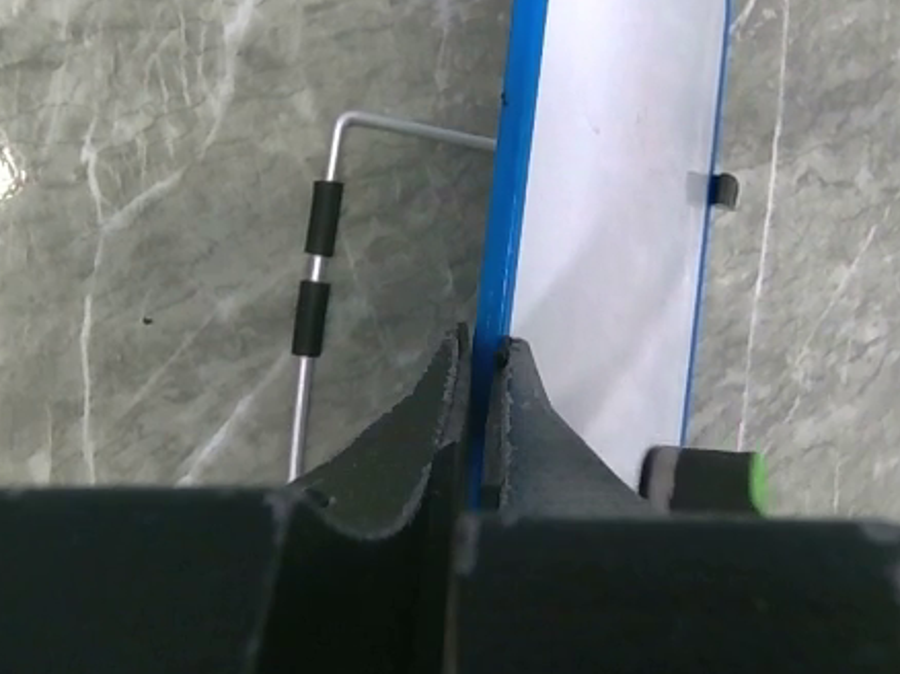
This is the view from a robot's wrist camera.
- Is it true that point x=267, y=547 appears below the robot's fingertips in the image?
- Yes.
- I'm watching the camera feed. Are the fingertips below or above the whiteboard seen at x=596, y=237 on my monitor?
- Below.
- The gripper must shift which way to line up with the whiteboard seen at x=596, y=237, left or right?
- Right.
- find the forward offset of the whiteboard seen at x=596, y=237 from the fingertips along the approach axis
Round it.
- About 5 cm.
